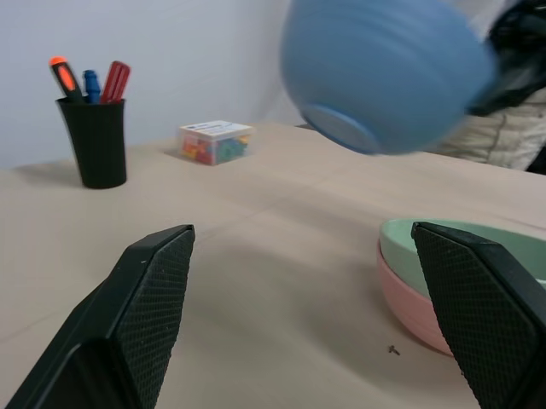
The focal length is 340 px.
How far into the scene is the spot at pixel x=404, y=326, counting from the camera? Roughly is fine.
The camera is 0.26 m from the spot at pixel x=404, y=326.
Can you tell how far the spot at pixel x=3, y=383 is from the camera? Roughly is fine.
Its depth is about 0.21 m.
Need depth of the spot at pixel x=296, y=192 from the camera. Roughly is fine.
It's roughly 0.51 m from the lens.
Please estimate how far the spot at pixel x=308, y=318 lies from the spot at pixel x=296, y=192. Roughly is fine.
Approximately 0.27 m.
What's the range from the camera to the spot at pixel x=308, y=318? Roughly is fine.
It's about 0.26 m away.
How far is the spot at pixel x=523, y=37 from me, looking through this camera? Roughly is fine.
0.19 m, roughly.
